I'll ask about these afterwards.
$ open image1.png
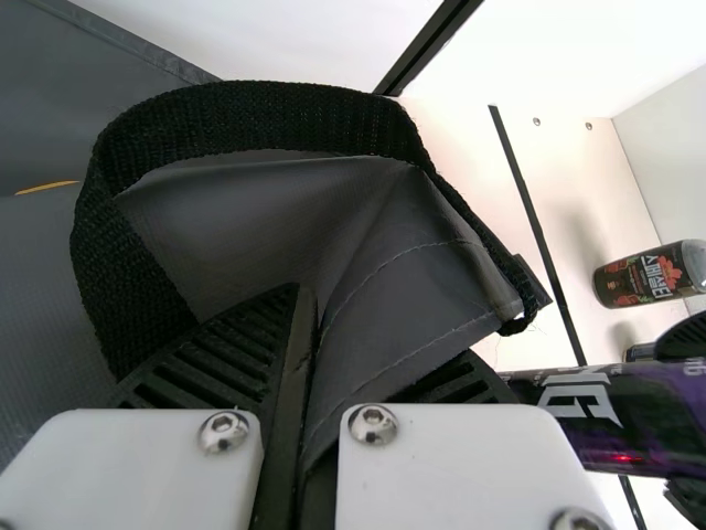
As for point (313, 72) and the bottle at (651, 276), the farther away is the bottle at (651, 276).
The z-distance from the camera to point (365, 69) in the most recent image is 45.1 cm.
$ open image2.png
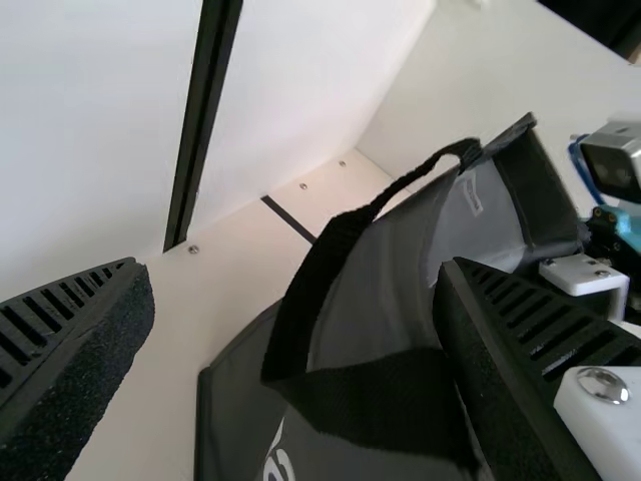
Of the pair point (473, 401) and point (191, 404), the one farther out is point (191, 404).
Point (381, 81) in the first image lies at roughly 47.7 cm from the camera.
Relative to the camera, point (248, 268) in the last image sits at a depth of 55.6 cm.
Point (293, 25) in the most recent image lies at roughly 40.5 cm from the camera.
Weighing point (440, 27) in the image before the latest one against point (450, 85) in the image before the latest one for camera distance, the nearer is point (440, 27) in the image before the latest one.
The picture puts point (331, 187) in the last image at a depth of 74.5 cm.
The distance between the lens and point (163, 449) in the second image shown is 38.1 cm.
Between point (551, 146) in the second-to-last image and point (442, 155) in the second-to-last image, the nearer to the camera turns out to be point (442, 155) in the second-to-last image.
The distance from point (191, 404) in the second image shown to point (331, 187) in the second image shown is 45.4 cm.
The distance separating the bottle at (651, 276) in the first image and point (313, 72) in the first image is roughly 46.5 cm.
